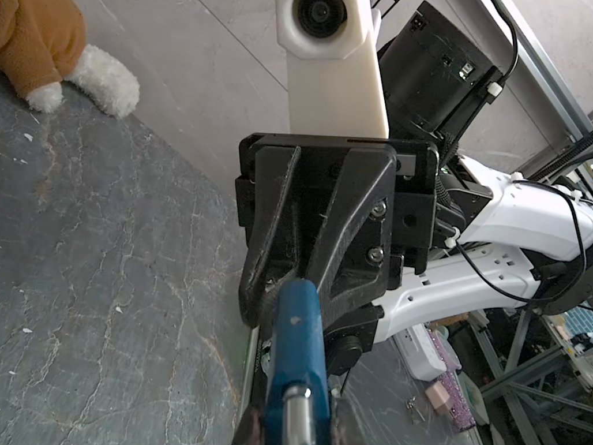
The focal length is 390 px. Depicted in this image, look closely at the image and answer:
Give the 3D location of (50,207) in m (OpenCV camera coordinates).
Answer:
(-0.243, -0.015, 0.385)

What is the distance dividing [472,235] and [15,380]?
358 mm

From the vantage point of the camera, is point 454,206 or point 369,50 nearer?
point 369,50

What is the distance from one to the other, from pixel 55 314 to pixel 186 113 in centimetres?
40.2

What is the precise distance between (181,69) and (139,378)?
44.8 centimetres

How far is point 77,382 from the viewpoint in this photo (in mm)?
308

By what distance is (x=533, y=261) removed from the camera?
40.8 centimetres

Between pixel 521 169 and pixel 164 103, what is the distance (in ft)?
2.053

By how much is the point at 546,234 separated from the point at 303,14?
32.0 centimetres

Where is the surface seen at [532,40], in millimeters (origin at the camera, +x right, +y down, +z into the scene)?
(341, -246, 546)

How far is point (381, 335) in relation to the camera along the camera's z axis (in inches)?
15.86

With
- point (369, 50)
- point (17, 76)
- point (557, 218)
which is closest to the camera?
point (369, 50)

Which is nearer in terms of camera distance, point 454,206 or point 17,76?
point 454,206

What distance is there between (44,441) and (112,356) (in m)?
0.077

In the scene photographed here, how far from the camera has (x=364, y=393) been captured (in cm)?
59.0

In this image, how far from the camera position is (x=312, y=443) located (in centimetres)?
7.2

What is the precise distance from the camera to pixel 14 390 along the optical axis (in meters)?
0.276

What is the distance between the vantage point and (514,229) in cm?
33.9

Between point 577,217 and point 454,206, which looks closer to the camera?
point 454,206

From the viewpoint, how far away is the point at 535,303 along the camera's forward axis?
416mm

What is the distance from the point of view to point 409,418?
0.641 m

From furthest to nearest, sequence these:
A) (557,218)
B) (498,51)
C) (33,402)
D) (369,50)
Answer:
(498,51)
(557,218)
(33,402)
(369,50)

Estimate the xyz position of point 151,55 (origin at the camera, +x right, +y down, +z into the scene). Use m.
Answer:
(-0.227, -0.248, 0.605)
